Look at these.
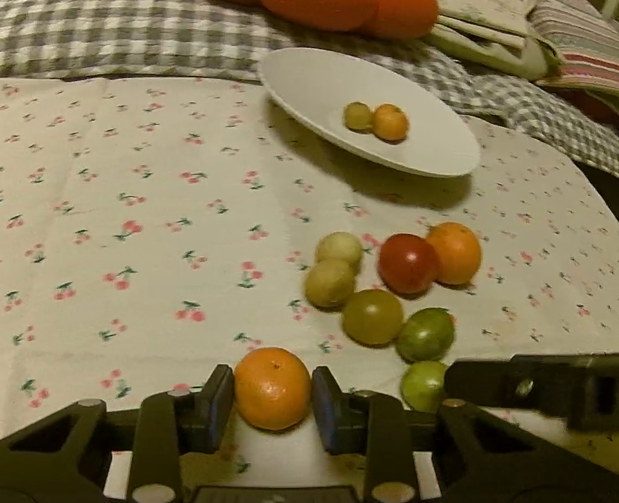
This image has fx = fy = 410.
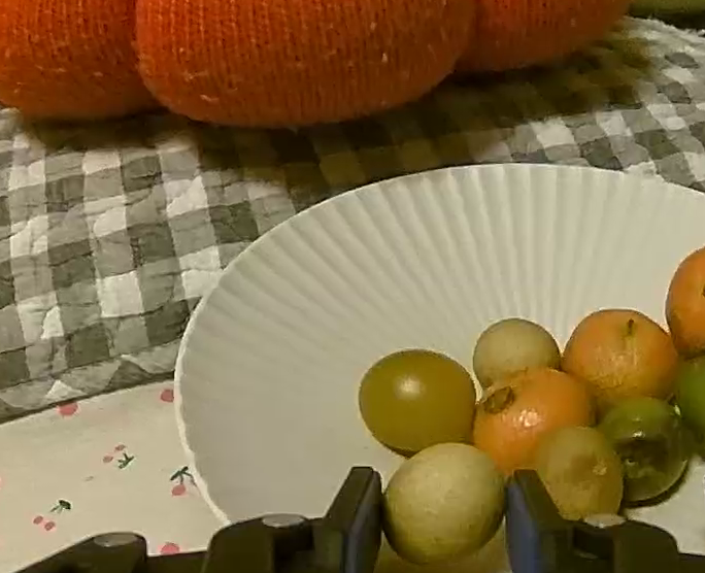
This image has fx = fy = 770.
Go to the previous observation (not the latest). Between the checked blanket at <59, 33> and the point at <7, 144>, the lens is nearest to the point at <7, 144>.
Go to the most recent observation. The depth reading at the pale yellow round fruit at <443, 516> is fourteen centimetres.
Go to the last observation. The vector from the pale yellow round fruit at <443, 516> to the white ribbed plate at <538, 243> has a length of fifteen centimetres.
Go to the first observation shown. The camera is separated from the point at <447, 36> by fifty-eight centimetres.
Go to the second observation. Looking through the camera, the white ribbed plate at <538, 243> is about twenty-seven centimetres away.
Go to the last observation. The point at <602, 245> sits twenty-six centimetres from the camera.
